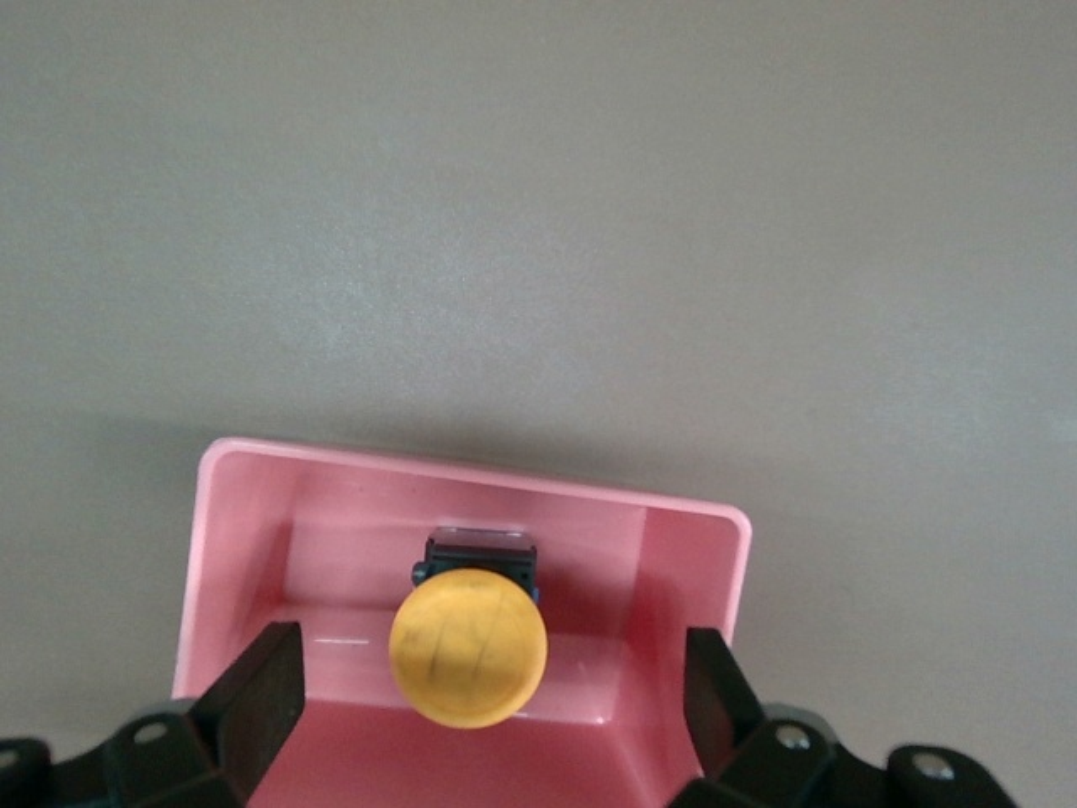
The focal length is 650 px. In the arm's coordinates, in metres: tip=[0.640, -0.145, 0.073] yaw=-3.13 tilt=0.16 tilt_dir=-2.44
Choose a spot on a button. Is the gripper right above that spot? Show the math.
Button: at (470, 645)
Spot straight below the gripper: (499, 643)
Gap right in the image ≈ -0.007 m
Gap up in the image ≈ 0.003 m
Image right, in the arm's axes = (cos(yaw), sin(yaw)) = (cos(-3.13), sin(-3.13)) = (-1.000, -0.012)
Image up, in the arm's axes = (-sin(yaw), cos(yaw)) = (0.012, -1.000)
Move = gap right × image right + gap up × image up = -0.007 × (-1.000, -0.012) + 0.003 × (0.012, -1.000) = (0.007, -0.003) m
Target = tip + move = (0.640, -0.145) + (0.007, -0.003) = (0.647, -0.148) m
Distance to move = √(0.007² + (-0.003)²) = 0.008 m
Lined up (within 0.02 m)? 0.008 < 0.02, so yes
